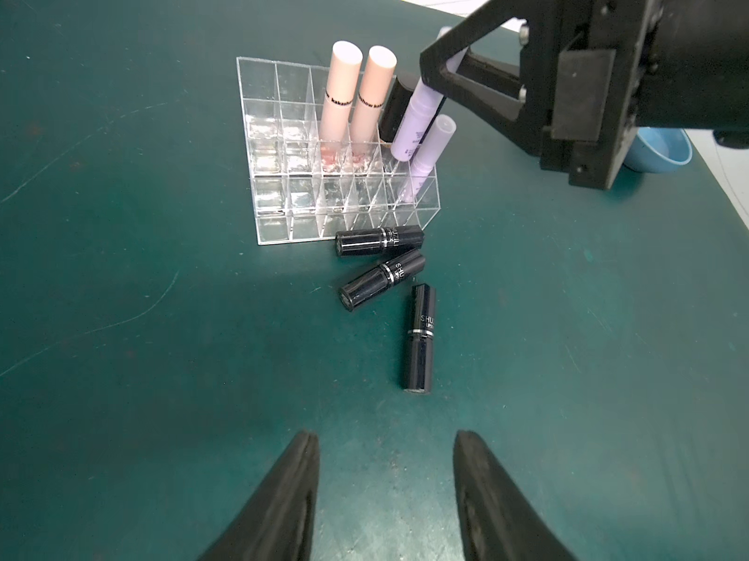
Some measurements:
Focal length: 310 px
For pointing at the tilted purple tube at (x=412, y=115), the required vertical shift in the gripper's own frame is up.
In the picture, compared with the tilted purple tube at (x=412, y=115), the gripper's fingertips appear lower.
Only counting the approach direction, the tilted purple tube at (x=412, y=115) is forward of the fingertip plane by 6 in.
